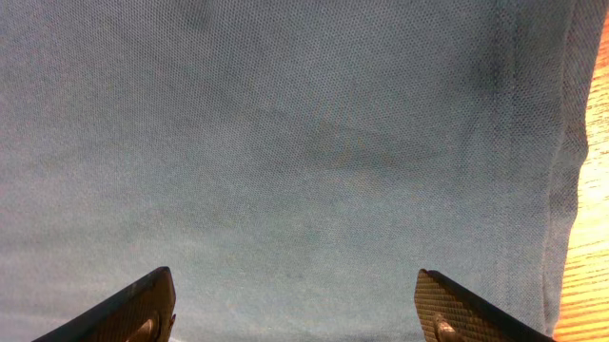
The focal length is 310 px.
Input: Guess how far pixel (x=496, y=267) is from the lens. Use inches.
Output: 6.3in.
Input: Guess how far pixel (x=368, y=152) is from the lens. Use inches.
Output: 5.5in.
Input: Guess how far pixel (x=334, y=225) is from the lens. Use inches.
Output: 6.4in.
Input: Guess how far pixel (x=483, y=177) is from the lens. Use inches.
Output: 5.4in.
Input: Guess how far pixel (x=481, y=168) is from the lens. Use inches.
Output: 5.4in.
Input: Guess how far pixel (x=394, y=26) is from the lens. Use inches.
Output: 4.5in.
